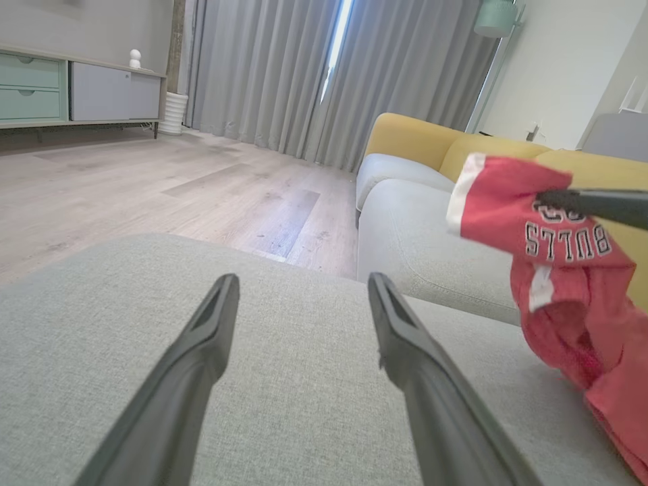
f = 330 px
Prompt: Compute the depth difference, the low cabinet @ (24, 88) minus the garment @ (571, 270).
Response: Looks like 3.9 feet.

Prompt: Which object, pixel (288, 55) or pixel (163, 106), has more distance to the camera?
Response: I think pixel (288, 55).

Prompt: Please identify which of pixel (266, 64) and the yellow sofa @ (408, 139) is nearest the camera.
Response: The yellow sofa @ (408, 139) sits closer.

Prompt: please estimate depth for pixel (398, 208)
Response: Somewhere near 3.5 feet.

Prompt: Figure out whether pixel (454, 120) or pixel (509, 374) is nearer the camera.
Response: Going with pixel (509, 374).

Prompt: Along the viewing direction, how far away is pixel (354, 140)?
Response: I'd estimate 11.7 feet.

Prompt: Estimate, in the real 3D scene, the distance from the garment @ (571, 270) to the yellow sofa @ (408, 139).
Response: Estimated: 8.6 feet.

